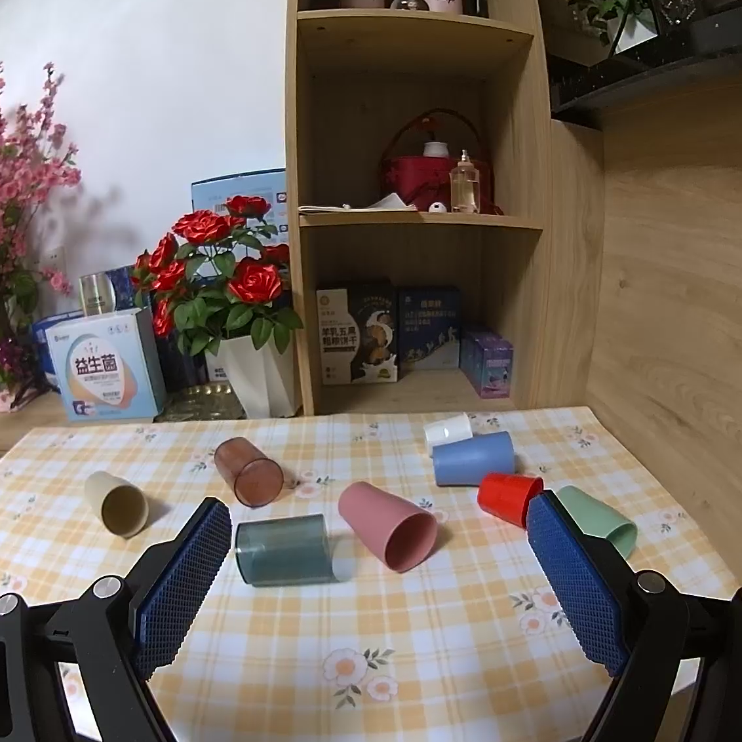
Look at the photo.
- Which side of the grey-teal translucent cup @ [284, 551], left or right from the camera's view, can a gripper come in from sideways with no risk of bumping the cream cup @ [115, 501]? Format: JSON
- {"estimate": "right"}
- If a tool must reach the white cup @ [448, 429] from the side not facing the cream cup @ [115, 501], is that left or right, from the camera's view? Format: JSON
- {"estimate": "right"}
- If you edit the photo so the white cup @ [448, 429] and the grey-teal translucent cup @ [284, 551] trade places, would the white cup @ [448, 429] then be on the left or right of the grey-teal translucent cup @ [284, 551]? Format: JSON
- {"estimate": "left"}
